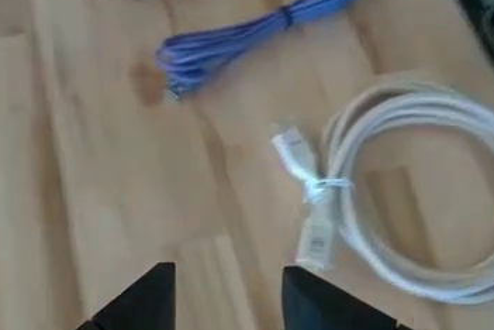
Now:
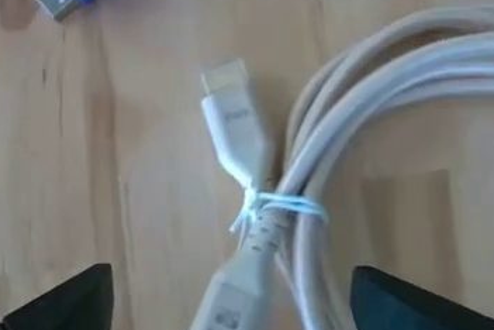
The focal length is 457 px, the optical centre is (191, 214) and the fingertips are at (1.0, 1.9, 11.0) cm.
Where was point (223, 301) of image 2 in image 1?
[313, 233]
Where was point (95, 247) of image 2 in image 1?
[226, 222]
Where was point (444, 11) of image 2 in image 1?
[386, 85]
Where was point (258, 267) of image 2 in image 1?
[329, 214]
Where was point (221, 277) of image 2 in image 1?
[310, 222]
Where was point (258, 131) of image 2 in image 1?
[308, 149]
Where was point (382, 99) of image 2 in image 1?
[370, 128]
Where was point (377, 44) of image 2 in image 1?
[360, 102]
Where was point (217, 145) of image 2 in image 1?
[288, 159]
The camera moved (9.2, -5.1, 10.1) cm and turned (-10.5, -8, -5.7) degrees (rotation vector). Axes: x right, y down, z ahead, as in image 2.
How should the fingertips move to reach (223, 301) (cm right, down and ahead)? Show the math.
Match in image 1: (313, 233)
Lens distortion: small
Corrected for the turn = (313, 233) rotated by (10.5, 8, 5.7) degrees = (387, 164)
Disparity in x = 387 - 223 = 164 px
Pixels from centre = 387 - 191 = 196 px
Depth = (focal length * move right - pixels from centre * move ahead) / disparity = (457 * 9.2 - 196 * 10.1) / 164 = (4204.4 - 1979.6) / 164 = 2224.8 / 164 = 13.6 cm
Right of the camera = (x - centre x) * depth / focal length = (223 - 191) * 13.6 / 457 = 1.0 cm
Down from the camera = (y - centre y) * depth / focal length = (301 - 214) * 13.6 / 457 = 2.6 cm
Offset = (right, down, depth) - fingertips = (1.0, 2.6, 13.6) - (1.0, 1.9, 11.0) = (0.0, 0.7, 2.6) cm
Between the fingers? no
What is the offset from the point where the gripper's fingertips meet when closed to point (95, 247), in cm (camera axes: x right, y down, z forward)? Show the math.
Match in image 1: (226, 222)
Lens distortion: small
Corrected for the turn = (226, 222) rotated by (10.5, 8, 5.7) degrees = (296, 144)
Disparity in x = 296 - 95 = 201 px
Pixels from centre = 296 - 191 = 105 px
Depth = (focal length * move right - pixels from centre * move ahead) / disparity = (457 * 9.2 - 105 * 10.1) / 201 = (4204.4 - 1060.5) / 201 = 3143.9 / 201 = 15.6 cm
Right of the camera = (x - centre x) * depth / focal length = (95 - 191) * 15.6 / 457 = -3.3 cm
Down from the camera = (y - centre y) * depth / focal length = (247 - 214) * 15.6 / 457 = 1.1 cm
Offset = (right, down, depth) - fingertips = (-3.3, 1.1, 15.6) - (1.0, 1.9, 11.0) = (-4.3, -0.8, 4.6) cm
Between the fingers? no
